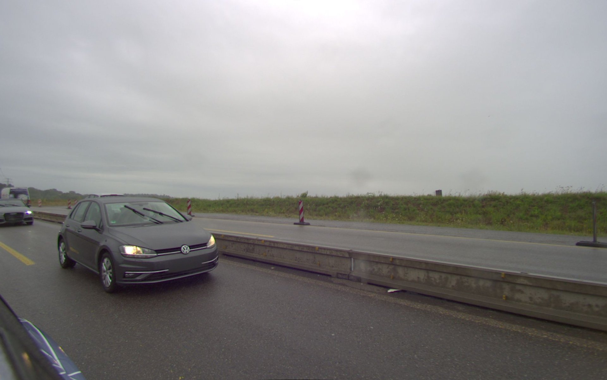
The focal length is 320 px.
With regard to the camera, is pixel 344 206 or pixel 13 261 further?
pixel 344 206

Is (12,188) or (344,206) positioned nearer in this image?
(344,206)

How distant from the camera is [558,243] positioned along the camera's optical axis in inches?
358

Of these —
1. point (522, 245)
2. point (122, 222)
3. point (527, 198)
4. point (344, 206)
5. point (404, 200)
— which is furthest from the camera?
point (344, 206)

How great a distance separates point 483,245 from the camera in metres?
8.92

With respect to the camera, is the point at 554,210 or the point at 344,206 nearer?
the point at 554,210

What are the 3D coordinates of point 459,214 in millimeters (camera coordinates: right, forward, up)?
(9359, 18383, -1464)

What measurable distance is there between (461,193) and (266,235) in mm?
16736

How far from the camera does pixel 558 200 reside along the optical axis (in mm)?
16502

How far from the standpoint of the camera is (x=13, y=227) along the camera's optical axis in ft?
53.4

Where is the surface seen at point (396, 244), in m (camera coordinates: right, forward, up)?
(2.91, 9.37, -1.59)

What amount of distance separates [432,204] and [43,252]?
19.7 m

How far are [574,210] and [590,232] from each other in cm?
202

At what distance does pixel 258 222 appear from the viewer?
18.0 meters

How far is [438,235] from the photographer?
11.2 m

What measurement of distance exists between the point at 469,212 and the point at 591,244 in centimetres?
999

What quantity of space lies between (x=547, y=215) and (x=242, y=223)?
1574cm

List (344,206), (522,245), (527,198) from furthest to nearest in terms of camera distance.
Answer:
(344,206) → (527,198) → (522,245)

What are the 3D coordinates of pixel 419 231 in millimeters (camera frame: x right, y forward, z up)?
(4776, 12496, -1653)

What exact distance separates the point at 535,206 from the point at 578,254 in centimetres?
1124

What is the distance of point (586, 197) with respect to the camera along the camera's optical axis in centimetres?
1598

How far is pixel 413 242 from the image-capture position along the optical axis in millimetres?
9587

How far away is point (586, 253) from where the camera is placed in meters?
7.67
